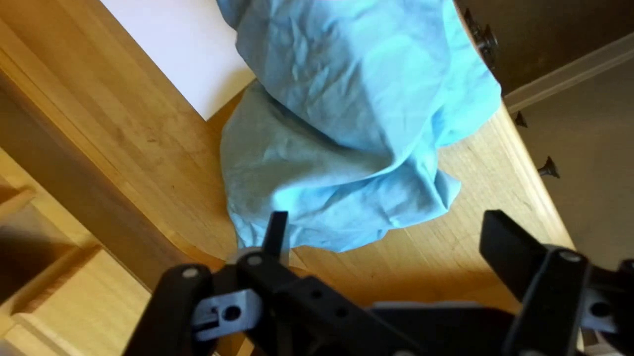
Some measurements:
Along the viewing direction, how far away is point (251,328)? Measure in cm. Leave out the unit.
11.5
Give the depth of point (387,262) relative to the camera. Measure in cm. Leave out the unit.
44.2
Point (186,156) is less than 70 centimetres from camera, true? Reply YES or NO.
YES
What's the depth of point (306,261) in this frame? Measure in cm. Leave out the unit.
48.1
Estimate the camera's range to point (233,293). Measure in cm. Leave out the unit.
11.1
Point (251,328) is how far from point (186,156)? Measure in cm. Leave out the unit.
40.4
